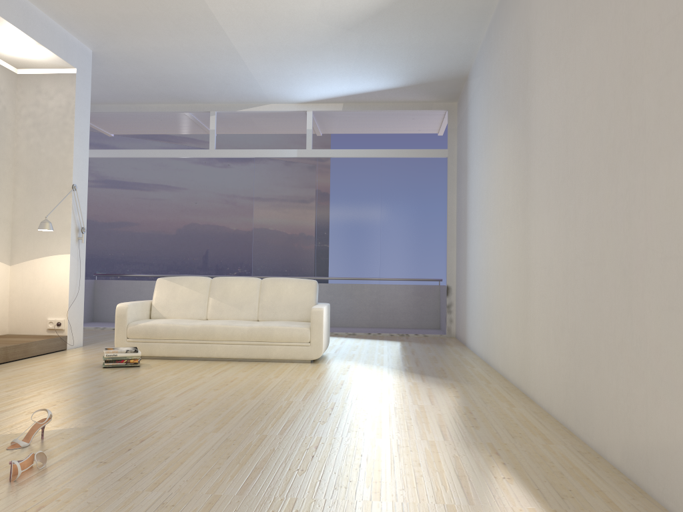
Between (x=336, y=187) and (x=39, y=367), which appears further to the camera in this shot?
(x=336, y=187)

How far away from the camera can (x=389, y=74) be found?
7.86 metres

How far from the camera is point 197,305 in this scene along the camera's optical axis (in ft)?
21.7

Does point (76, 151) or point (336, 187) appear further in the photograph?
point (336, 187)

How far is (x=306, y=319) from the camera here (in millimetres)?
6495

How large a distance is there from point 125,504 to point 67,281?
5140mm

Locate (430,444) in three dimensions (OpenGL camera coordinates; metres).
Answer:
(0.46, -0.98, -3.06)

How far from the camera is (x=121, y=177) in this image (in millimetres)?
13302

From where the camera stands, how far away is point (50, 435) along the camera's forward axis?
3.12 meters

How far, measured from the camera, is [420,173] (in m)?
9.09

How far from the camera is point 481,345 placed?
21.2ft

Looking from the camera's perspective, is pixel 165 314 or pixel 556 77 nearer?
pixel 556 77

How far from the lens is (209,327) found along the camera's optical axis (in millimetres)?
6011

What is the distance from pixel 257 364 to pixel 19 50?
420cm

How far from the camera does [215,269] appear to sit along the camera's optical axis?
14574 mm

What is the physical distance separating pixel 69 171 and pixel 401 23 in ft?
13.4

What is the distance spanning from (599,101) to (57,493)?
9.92ft

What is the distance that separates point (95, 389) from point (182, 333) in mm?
1657

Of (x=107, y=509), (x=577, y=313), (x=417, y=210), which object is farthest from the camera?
(x=417, y=210)

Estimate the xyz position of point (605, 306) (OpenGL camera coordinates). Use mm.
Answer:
(1279, -244, -2861)

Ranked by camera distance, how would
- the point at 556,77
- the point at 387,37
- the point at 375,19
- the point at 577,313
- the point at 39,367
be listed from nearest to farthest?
the point at 577,313
the point at 556,77
the point at 39,367
the point at 375,19
the point at 387,37

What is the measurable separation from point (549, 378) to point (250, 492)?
2.27 m

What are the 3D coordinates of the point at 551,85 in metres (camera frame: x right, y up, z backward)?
(1.37, 1.11, -3.86)
